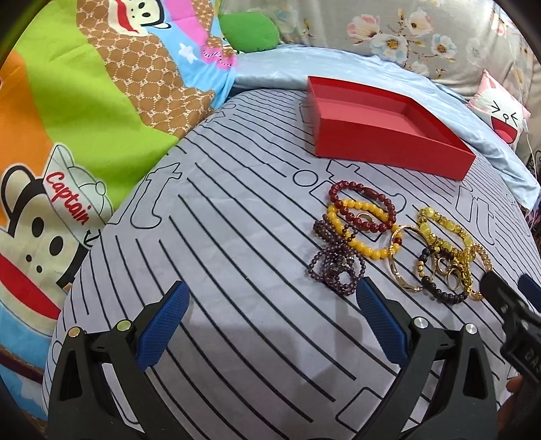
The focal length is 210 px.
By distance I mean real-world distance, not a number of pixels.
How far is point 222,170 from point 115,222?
0.410ft

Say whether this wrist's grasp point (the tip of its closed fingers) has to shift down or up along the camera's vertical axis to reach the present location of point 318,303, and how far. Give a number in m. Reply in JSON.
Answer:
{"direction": "down", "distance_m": 0.020}

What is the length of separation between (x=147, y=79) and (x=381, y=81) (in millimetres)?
602

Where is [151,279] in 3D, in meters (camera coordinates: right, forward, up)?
(-0.089, 0.133, -0.044)

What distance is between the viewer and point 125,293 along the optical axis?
0.122 m

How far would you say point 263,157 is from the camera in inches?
8.83

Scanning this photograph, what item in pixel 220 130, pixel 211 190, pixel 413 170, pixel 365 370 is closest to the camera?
pixel 365 370

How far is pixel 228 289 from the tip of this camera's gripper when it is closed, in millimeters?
30

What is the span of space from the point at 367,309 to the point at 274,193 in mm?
127

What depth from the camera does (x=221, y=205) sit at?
0.179m

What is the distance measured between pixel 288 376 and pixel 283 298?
0.052m

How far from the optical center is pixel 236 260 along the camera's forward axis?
0.146m

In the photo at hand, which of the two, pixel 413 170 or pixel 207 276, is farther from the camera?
pixel 413 170

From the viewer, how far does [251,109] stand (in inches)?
12.55

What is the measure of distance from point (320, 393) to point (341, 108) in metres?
0.407

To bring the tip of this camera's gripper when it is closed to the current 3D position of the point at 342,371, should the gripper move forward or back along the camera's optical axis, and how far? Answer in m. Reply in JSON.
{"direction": "back", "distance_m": 0.035}

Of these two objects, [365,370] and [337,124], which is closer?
[365,370]

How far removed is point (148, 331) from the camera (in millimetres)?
65

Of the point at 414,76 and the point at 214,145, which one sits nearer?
the point at 214,145

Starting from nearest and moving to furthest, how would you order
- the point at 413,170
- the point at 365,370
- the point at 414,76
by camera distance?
1. the point at 365,370
2. the point at 413,170
3. the point at 414,76

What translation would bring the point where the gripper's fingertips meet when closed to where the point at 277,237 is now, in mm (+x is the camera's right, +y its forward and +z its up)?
(5, 28, 22)

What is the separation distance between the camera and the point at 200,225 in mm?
165

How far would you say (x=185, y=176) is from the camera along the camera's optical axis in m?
0.205

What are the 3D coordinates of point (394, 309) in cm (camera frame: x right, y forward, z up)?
(5.5, 7.5, -4.0)

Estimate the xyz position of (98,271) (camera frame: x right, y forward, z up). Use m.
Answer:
(-0.149, 0.131, -0.044)

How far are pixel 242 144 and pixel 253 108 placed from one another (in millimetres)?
126

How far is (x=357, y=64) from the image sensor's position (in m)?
0.638
